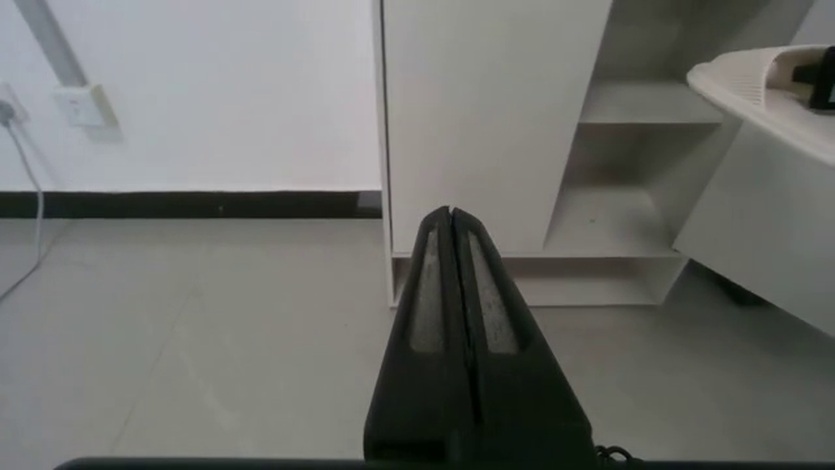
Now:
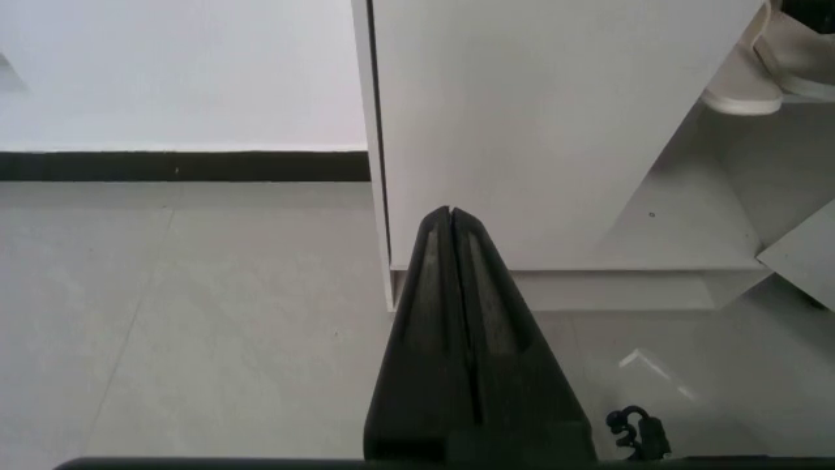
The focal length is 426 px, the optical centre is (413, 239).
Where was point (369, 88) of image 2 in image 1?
[386, 104]
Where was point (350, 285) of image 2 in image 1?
[359, 289]
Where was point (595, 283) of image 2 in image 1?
[557, 284]
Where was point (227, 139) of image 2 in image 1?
[265, 180]
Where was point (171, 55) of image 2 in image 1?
[234, 114]
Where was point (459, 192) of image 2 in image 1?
[443, 183]
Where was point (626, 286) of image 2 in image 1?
[582, 286]
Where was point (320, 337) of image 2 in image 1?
[335, 326]
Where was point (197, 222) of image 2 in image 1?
[235, 246]
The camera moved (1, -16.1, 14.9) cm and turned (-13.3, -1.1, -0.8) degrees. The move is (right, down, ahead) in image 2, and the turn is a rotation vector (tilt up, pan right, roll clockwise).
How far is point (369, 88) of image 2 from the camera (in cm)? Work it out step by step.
In image 1: (386, 104)
Lens distortion: small
With the camera's turn undone = (386, 104) rotated by (13.3, 1.1, 0.8) degrees = (395, -16)
Parallax in y = -16 - 88 = -104 px
Pixels from centre = -16 - 239 = -255 px
Depth = (focal length * move down - pixels from centre * move ahead) / parallax = (426 * (-16.1) - (-255) * 14.9) / (-104) = (-6858.6 - (-3799.5)) / (-104) = -3059.1 / (-104) = 29.4 cm
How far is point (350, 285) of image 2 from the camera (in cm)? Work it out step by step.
In image 1: (359, 289)
Lens distortion: small
With the camera's turn undone = (359, 289) rotated by (13.3, 1.1, 0.8) degrees = (367, 189)
Parallax in y = 189 - 285 = -96 px
Pixels from centre = 189 - 239 = -50 px
Depth = (focal length * move down - pixels from centre * move ahead) / parallax = (426 * (-16.1) - (-50) * 14.9) / (-96) = (-6858.6 - (-745)) / (-96) = -6113.6 / (-96) = 63.7 cm
